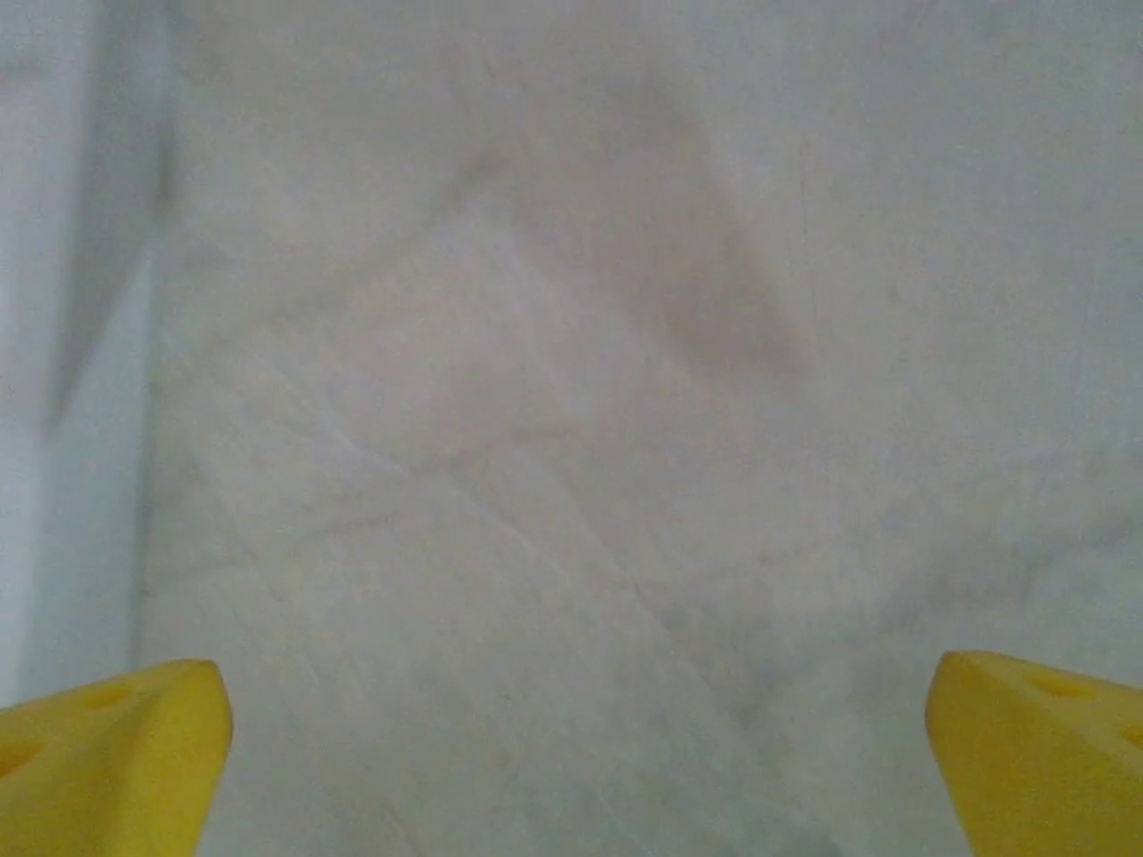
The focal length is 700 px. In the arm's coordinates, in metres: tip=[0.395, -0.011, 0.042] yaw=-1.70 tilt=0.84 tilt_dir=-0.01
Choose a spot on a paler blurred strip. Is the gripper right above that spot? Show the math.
Paler blurred strip: pixel (72, 357)
Where the gripper would land: (599, 696)
Error right in the picture ~ -0.123 m
Error up in the picture ~ 0.076 m
Picture right, in the arm's axes = (cos(yaw), sin(yaw)) = (cos(-1.70), sin(-1.70)) = (-0.129, -0.992)
Picture up, in the arm's axes = (-sin(yaw), cos(yaw)) = (0.992, -0.129)
Move = error right * picture right + error up * picture up = -0.123 * (-0.129, -0.992) + 0.076 * (0.992, -0.129) = (0.091, 0.112) m
New position = tip + move = (0.395, -0.011) + (0.091, 0.112) = (0.486, 0.101) m
Distance to move = sqrt(0.091**2 + 0.112**2) = 0.144 m
Lined up (within 0.02 m)? 0.144 >= 0.02, so no
